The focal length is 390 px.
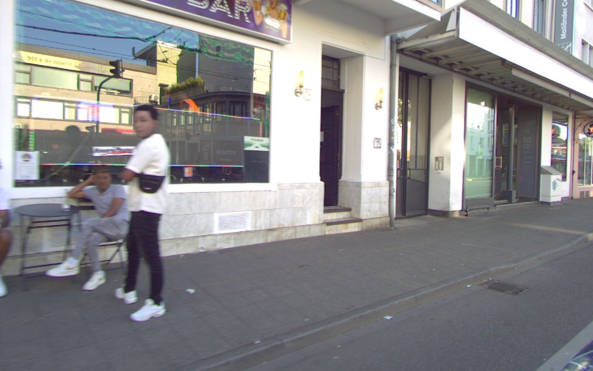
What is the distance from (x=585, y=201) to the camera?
15600 mm

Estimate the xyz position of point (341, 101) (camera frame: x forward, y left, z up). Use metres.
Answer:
(8.13, -0.94, 1.68)

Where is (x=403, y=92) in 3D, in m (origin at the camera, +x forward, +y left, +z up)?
(9.85, -2.65, 2.22)

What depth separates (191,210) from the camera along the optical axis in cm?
545

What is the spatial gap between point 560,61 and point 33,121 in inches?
495

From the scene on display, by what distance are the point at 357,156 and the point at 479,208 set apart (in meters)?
5.32

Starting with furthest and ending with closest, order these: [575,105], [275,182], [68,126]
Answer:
[575,105], [275,182], [68,126]

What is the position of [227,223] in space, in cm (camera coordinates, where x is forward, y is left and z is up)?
(582, 104, -55)

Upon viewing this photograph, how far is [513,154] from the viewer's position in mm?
13408

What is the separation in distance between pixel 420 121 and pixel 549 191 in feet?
22.3

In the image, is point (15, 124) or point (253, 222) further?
point (253, 222)

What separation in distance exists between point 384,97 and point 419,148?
10.4 ft

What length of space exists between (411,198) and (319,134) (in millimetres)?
3863

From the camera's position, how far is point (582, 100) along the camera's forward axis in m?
15.4

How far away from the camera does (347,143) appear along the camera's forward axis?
8.19 metres

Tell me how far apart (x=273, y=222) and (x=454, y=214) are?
5.95 m

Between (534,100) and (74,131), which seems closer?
(74,131)

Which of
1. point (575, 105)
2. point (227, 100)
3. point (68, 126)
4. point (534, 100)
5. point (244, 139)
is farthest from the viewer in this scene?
point (575, 105)

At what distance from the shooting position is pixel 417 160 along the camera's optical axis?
10.8 metres

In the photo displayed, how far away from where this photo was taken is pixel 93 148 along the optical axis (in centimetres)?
456

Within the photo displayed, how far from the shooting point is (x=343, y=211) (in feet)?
25.8

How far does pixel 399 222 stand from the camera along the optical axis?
8992mm

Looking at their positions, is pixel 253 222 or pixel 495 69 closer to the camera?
pixel 253 222
